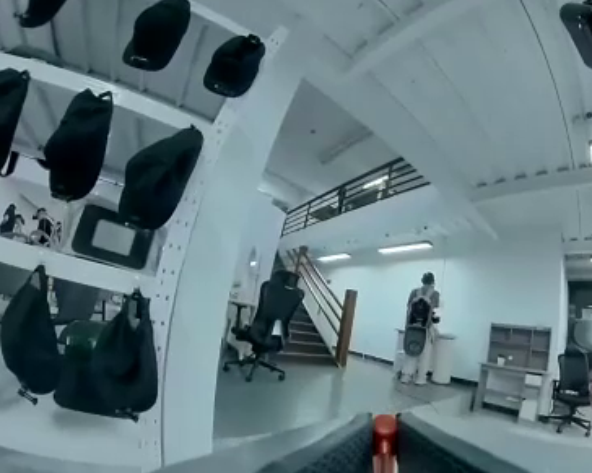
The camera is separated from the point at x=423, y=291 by 302 cm.
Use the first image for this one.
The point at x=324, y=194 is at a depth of 622 cm.
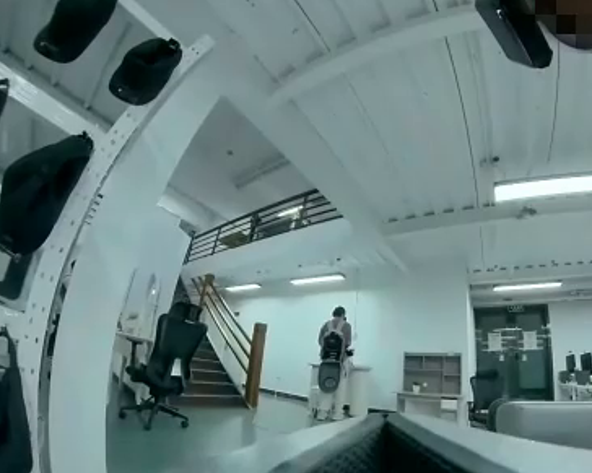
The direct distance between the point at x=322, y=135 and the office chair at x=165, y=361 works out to 244 cm.
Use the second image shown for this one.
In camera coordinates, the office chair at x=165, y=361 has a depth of 206 cm.
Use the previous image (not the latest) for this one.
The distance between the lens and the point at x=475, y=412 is 213 cm.
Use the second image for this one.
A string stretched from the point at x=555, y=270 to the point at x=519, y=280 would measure 74 cm.
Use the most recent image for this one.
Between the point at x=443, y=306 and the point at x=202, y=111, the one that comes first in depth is the point at x=202, y=111.
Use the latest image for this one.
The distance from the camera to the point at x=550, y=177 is 130 cm.
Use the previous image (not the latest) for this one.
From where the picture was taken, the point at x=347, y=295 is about 384 cm away.
